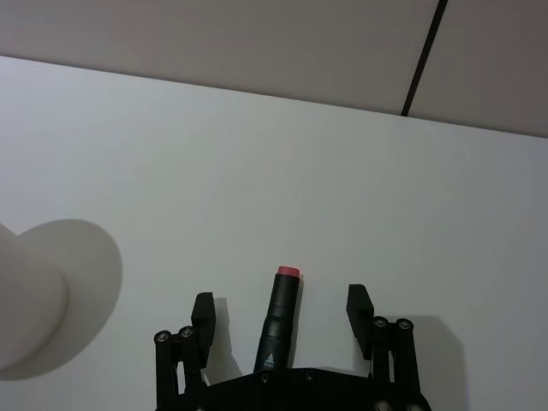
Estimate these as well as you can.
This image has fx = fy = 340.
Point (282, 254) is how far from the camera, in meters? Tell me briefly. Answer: The range from the camera to point (282, 254) is 0.207 meters.
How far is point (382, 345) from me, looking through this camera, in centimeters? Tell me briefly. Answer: Point (382, 345) sits 13.3 centimeters from the camera.
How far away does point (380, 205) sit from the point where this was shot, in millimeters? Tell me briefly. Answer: From where the picture was taken, point (380, 205) is about 215 millimeters away.
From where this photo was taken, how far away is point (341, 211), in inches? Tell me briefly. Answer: The estimated depth of point (341, 211) from the camera is 8.5 inches.
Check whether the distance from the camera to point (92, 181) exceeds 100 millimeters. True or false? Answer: true
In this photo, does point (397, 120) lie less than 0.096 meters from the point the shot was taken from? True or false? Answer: false
